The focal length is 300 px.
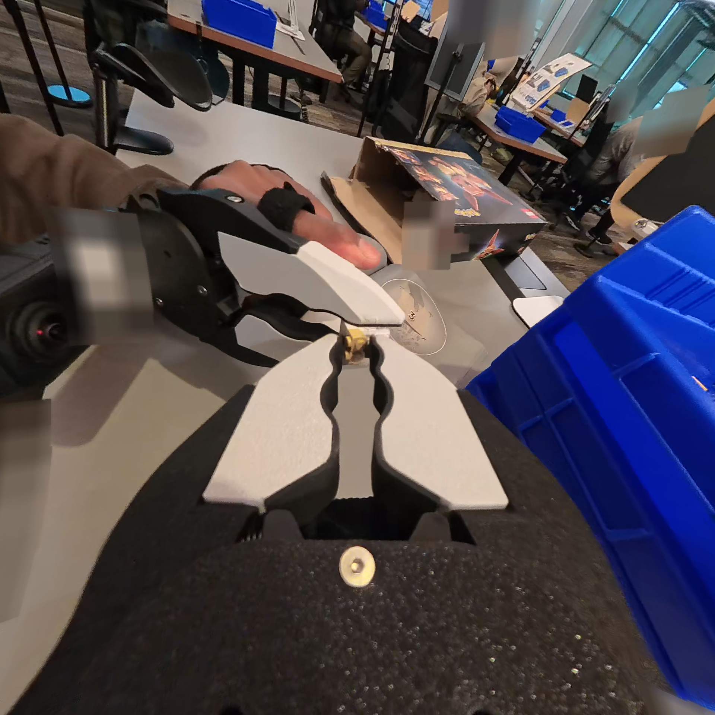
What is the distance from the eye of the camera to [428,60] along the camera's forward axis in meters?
1.762

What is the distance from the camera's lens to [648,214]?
0.427 meters

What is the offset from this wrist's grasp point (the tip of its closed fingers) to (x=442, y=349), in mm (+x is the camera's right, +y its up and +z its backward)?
(107, 2, -230)

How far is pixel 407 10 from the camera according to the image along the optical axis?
3494 mm

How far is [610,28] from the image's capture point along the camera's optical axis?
183.69 inches

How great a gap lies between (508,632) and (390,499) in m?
0.033

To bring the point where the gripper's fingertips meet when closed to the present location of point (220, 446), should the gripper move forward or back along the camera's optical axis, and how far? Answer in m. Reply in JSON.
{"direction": "back", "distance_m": 0.070}

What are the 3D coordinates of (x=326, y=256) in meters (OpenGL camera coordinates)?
(-0.014, 0.045, -0.135)

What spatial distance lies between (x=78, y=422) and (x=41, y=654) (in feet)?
0.414

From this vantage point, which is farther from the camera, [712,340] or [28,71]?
[28,71]

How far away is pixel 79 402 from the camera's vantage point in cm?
21.9

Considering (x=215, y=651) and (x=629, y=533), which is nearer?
(x=215, y=651)

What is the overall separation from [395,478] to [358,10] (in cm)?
484.8

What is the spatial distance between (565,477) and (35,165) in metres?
0.449

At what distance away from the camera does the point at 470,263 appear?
54.0 centimetres

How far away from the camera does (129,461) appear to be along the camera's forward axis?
0.681 ft

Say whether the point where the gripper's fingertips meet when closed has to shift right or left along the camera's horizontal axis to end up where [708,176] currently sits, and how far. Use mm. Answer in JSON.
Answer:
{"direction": "right", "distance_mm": 450}

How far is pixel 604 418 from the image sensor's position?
0.183 m

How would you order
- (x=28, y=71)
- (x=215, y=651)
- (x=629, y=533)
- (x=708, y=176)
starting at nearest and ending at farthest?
(x=215, y=651)
(x=629, y=533)
(x=708, y=176)
(x=28, y=71)

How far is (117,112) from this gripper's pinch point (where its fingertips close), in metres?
0.606

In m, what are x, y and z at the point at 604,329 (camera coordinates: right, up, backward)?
(0.151, 0.017, -0.183)

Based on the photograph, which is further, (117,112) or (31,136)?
(117,112)

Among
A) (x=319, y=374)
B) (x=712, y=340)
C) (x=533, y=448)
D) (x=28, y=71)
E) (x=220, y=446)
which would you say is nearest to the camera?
(x=220, y=446)

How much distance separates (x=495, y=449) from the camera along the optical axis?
7.6 cm

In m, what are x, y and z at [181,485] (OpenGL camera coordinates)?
(-0.038, -0.028, -0.065)

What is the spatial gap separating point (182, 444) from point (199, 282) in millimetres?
109
